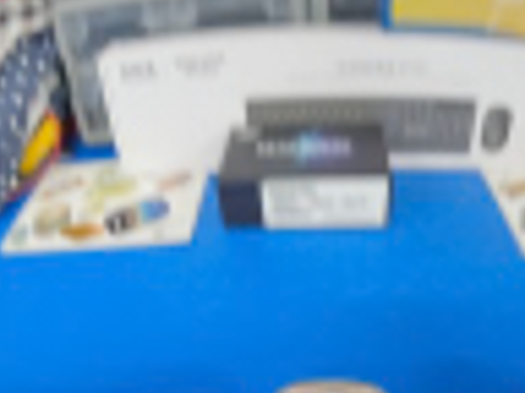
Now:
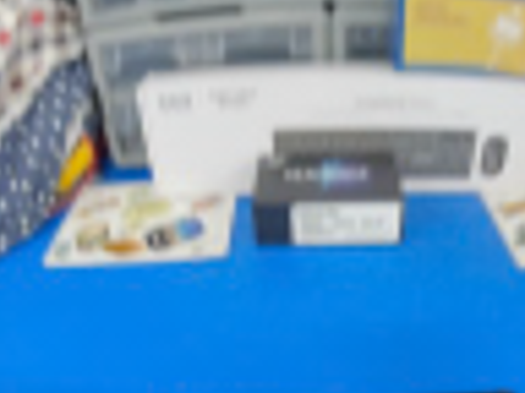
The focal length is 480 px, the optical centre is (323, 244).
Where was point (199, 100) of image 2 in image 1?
[164, 69]
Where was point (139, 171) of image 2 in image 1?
[106, 149]
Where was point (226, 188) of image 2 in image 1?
[197, 165]
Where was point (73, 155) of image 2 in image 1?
[37, 133]
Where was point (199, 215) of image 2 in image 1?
[165, 195]
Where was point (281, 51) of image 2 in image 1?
[257, 14]
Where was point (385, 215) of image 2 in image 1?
[370, 193]
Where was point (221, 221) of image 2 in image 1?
[188, 201]
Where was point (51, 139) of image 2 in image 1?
[13, 116]
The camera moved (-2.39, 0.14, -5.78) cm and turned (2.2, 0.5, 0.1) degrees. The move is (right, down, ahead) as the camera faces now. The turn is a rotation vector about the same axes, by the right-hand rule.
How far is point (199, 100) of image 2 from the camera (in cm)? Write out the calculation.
Same point in image 1: (164, 69)
Lens distortion: too large to triangulate
Depth ~ 47.8 cm
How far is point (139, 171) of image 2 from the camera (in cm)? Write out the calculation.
Same point in image 1: (106, 149)
Lens distortion: too large to triangulate
Depth ~ 60.1 cm
